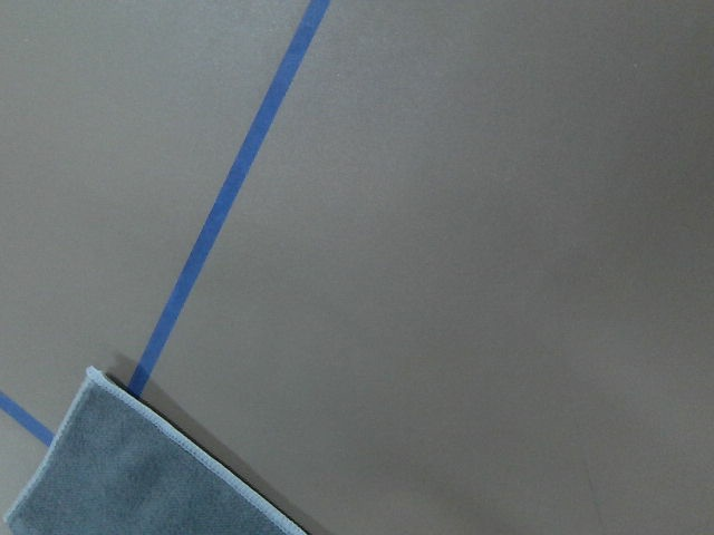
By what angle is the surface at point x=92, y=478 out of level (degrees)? approx. 2 deg
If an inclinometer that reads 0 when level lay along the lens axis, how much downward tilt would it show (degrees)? approx. 73 deg
